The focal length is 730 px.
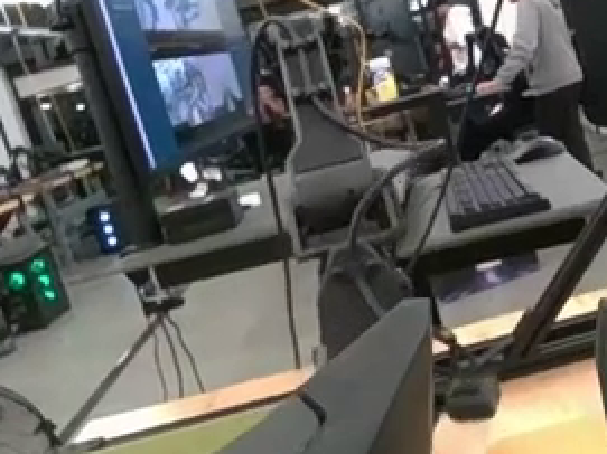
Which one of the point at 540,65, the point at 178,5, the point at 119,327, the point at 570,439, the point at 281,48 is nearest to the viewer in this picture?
the point at 570,439

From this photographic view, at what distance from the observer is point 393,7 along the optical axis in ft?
15.955

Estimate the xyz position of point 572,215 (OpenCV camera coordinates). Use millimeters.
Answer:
(395, -16, 1021)

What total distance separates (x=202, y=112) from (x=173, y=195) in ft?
0.653

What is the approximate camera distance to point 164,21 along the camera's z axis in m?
1.283

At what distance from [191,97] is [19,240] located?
446.9 cm

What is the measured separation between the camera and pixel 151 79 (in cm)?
118.5

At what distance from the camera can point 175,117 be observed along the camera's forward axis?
1.241 m

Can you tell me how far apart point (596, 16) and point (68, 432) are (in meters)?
3.039

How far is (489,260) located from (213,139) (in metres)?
0.569

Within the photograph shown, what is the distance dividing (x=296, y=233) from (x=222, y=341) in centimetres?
300.6

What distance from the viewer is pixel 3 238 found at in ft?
18.144

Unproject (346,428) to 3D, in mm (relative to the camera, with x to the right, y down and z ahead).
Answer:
(4, 19, 69)

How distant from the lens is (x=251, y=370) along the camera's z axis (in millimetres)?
3034

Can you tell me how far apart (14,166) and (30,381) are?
201.2cm

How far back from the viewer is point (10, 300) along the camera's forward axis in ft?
16.898

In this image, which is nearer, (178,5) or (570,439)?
(570,439)

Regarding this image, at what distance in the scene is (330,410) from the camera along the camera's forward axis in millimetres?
73

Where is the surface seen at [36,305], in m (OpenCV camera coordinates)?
(-1.691, 0.503, 5.136)

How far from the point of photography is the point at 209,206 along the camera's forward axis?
118.5 cm

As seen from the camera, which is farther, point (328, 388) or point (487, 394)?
point (487, 394)

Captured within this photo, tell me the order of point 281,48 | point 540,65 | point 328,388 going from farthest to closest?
point 540,65, point 281,48, point 328,388

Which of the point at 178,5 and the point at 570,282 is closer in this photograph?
the point at 570,282
